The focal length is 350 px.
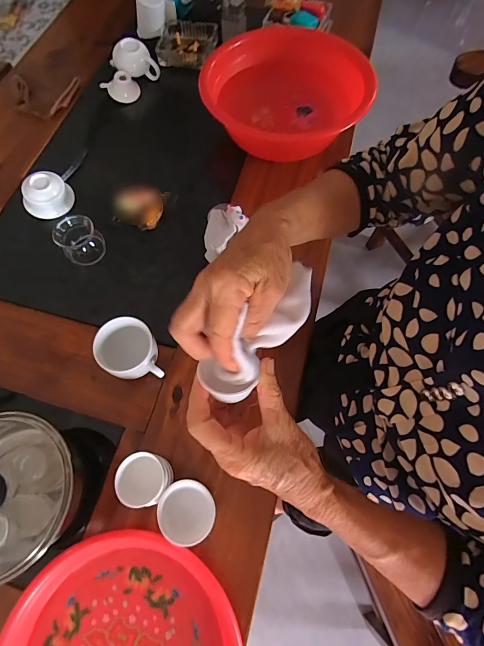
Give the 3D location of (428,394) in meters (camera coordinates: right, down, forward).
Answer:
(0.150, 0.058, 0.287)

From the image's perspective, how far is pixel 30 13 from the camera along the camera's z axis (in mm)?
1052

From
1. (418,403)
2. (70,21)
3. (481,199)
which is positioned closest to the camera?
(481,199)

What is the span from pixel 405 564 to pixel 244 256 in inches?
10.05

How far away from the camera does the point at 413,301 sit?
29.2 centimetres

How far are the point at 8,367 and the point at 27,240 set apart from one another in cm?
22.1

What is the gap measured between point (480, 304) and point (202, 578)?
40.6cm

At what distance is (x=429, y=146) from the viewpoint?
29.1cm

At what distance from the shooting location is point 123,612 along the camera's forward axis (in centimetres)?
39.7

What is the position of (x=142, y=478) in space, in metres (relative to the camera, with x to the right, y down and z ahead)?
(-0.112, 0.173, 0.390)

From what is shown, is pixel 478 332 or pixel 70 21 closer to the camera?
pixel 478 332

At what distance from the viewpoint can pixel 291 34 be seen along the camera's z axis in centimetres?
66.1

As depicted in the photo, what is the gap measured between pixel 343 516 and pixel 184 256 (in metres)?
0.433

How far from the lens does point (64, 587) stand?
40.2 centimetres

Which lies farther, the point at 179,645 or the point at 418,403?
the point at 179,645

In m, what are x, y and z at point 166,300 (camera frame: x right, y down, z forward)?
(-0.117, -0.035, 0.531)

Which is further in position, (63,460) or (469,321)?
(63,460)

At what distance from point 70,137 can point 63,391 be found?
1.625 ft

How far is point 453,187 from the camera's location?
28.3 cm

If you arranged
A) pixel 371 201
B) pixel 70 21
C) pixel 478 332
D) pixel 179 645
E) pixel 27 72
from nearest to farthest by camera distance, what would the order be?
pixel 478 332, pixel 371 201, pixel 179 645, pixel 27 72, pixel 70 21

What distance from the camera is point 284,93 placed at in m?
0.667

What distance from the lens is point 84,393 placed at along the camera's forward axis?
491mm

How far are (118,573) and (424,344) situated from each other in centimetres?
42.1
